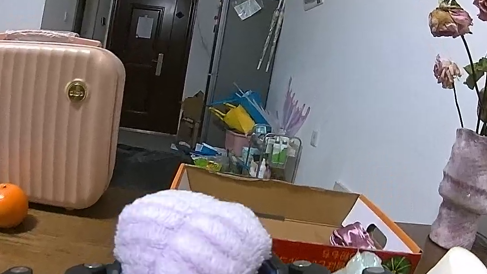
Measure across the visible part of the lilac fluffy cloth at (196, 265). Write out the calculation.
True size ≈ 4.7 cm
Endpoints: (123, 270), (262, 261)
Size in the image = sqrt((262 - 123)^2 + (270 - 261)^2) = 139 px
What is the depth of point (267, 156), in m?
2.044
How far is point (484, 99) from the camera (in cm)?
43.6
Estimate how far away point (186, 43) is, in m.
4.526
